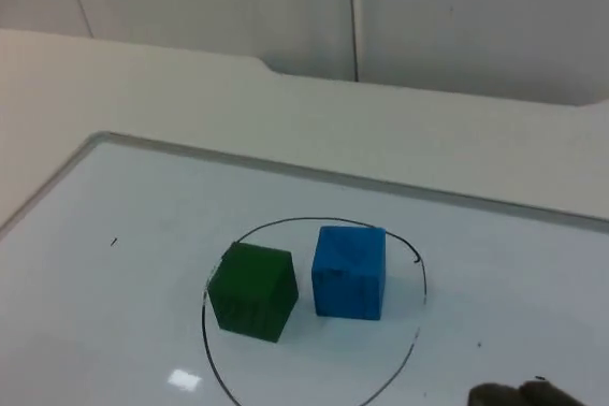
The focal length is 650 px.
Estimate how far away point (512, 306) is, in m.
0.49
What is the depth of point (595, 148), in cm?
60.6
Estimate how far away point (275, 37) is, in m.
0.80
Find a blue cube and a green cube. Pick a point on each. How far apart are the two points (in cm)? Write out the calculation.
Blue cube: at (347, 272), depth ≈ 45.7 cm
Green cube: at (251, 288), depth ≈ 46.8 cm
Gap in the image plane ≈ 6.8 cm
Depth gap = 46.8 − 45.7 = 1.1 cm
Distance = √(gap in the image plane² + depth gap²) = √(6.8² + 1.1²) = 6.9 cm
